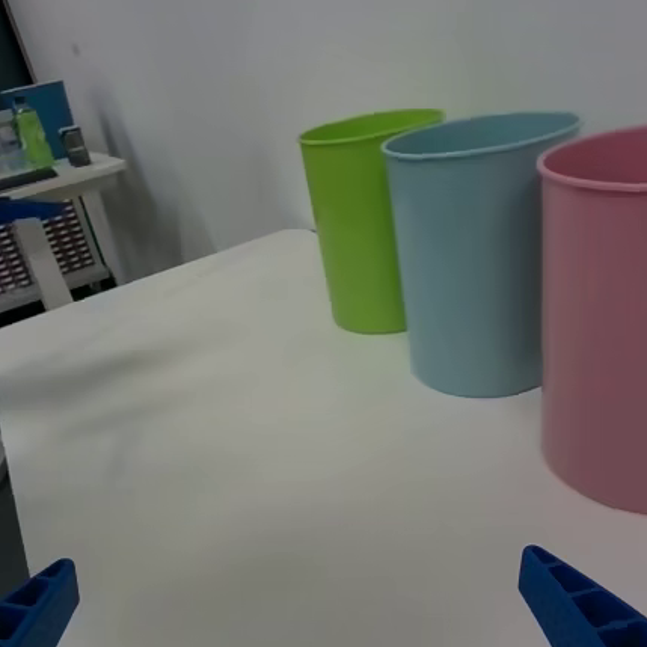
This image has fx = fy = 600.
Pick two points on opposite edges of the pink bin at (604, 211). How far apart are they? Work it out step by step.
True size ~ 25.7 cm
Opposite edges: (601, 134), (601, 501)
Apparent size = 501 - 134 = 367 px
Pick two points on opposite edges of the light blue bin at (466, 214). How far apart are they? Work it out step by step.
True size ~ 26.9 cm
Opposite edges: (479, 116), (509, 394)
Apparent size = sqrt((509 - 479)**2 + (394 - 116)**2) = 280 px
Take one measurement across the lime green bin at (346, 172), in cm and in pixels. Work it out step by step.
True size ~ 25.4 cm
Opposite edges: (336, 320), (374, 114)
Apparent size = sqrt((374 - 336)**2 + (320 - 114)**2) = 209 px
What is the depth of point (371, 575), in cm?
39.8
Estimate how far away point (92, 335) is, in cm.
87.1
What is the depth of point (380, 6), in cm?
73.1
